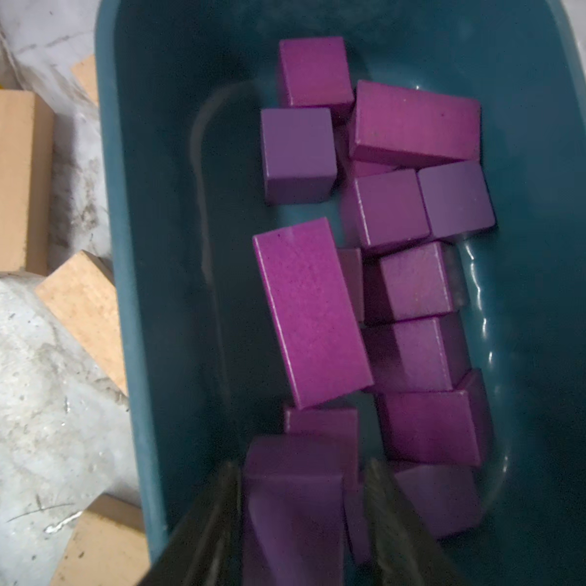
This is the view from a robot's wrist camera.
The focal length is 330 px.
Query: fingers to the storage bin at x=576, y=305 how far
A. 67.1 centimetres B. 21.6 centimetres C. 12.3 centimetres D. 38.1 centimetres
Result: C.
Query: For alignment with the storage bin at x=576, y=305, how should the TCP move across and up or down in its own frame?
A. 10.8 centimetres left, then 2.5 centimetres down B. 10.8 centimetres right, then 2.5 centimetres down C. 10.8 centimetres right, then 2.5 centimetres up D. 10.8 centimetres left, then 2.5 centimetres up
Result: C.
